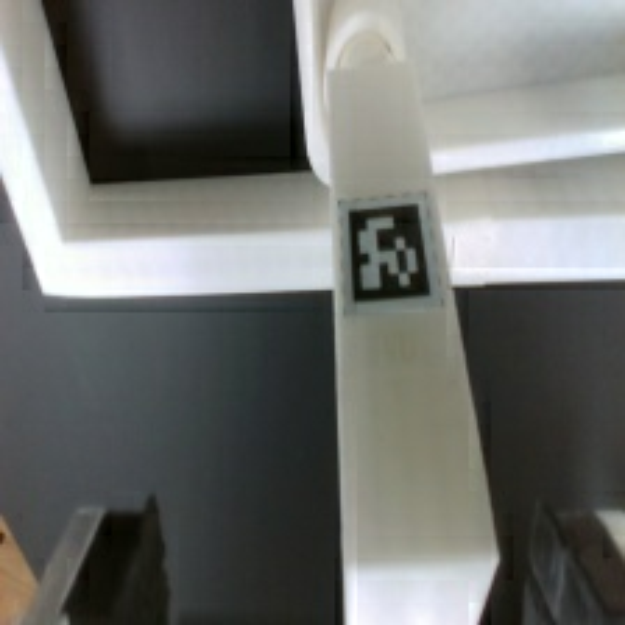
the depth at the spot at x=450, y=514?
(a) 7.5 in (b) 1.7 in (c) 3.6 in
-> (c)
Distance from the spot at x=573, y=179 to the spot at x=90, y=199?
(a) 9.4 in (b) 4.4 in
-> (a)
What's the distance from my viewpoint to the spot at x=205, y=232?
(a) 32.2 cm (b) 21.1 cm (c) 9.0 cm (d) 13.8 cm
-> (b)
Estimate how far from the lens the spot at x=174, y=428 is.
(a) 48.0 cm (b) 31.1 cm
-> (b)
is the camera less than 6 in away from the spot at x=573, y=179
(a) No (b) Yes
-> (a)
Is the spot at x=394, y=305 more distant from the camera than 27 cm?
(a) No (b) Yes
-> (a)
